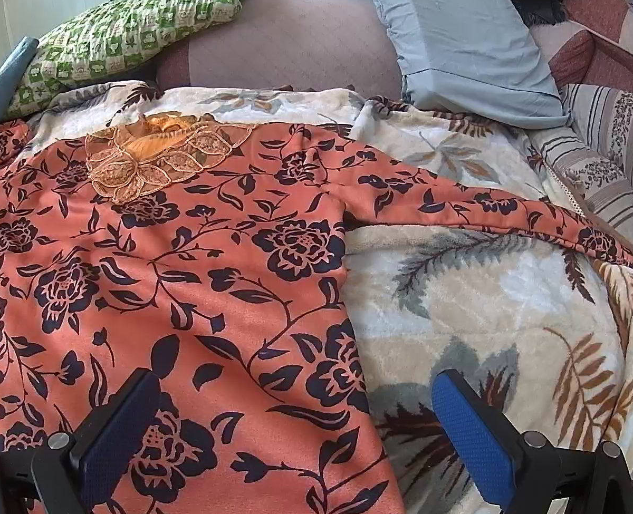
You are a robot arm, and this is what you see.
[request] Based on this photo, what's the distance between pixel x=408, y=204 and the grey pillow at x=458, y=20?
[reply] 444 millimetres
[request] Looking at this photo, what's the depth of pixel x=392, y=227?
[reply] 299 millimetres
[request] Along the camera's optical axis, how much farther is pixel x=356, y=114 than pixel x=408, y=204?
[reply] 169 millimetres
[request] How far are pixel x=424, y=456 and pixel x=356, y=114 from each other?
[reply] 483 millimetres
